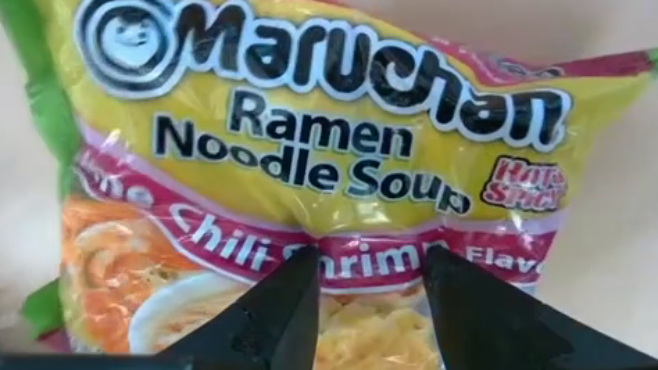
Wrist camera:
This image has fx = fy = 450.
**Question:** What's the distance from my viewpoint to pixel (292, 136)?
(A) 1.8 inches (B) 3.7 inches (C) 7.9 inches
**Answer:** B

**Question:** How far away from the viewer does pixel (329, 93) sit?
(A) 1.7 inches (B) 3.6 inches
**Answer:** B

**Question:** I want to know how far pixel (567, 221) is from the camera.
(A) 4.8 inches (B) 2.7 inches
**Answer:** A

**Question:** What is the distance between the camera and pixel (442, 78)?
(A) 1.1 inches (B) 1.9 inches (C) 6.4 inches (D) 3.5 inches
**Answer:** D

